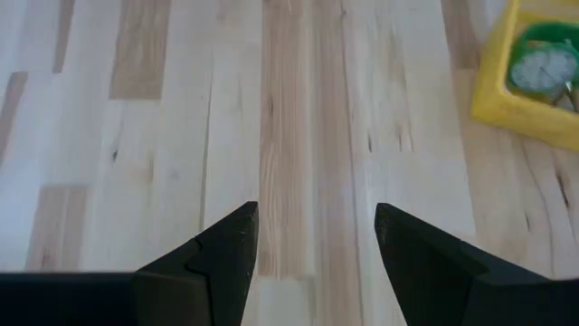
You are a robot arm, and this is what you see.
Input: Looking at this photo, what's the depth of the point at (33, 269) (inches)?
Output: ~8.7 in
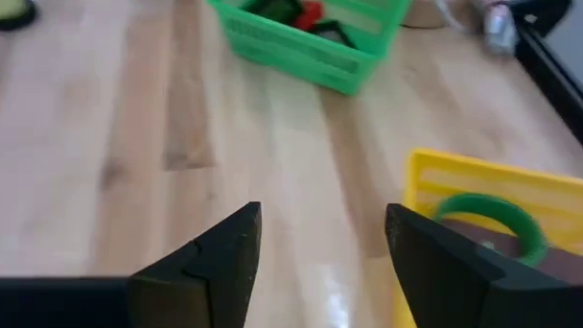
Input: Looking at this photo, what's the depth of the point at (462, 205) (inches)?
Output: ~8.0 in
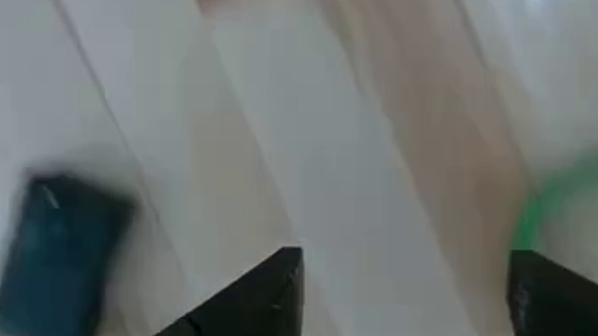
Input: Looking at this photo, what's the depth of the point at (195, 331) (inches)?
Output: ~2.8 in
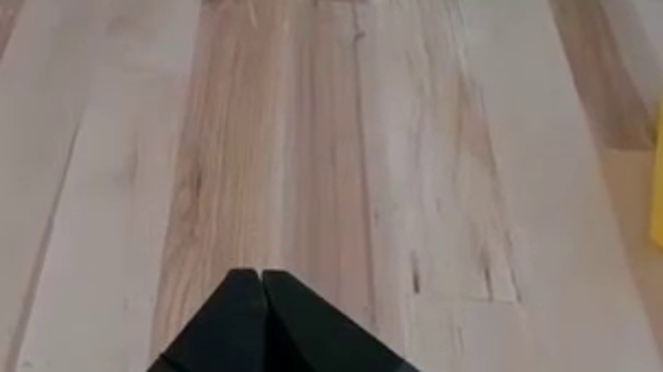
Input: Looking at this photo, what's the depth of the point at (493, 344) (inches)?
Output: ~10.3 in
